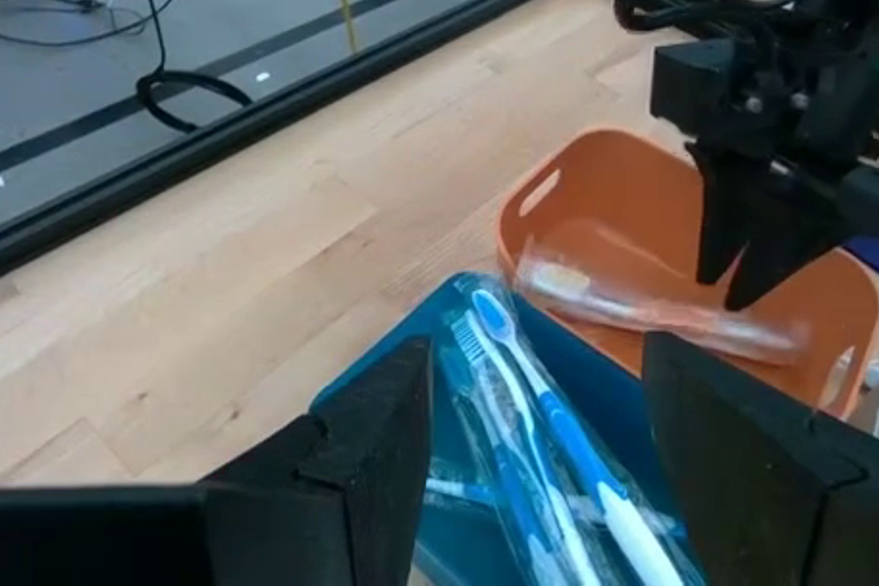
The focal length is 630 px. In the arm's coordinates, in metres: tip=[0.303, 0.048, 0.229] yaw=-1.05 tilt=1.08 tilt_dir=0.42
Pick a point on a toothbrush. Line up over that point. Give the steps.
Toothbrush: at (637, 540)
Spot straight below the gripper: below the image
Error right in the image ~ 0.082 m
Error up in the image ~ 0.016 m
Image right, in the arm's axes = (cos(yaw), sin(yaw)) = (cos(-1.05), sin(-1.05)) = (0.498, -0.867)
Image up, in the arm's axes = (-sin(yaw), cos(yaw)) = (0.867, 0.498)
Move = error right * image right + error up * image up = 0.082 * (0.498, -0.867) + 0.016 * (0.867, 0.498) = (0.055, -0.063) m
Goal = tip + move = (0.303, 0.048) + (0.055, -0.063) = (0.358, -0.015) m
Length of the move = sqrt(0.055**2 + (-0.063)**2) = 0.084 m
Lined up before moving (within 0.02 m)? 0.084 >= 0.02, so no
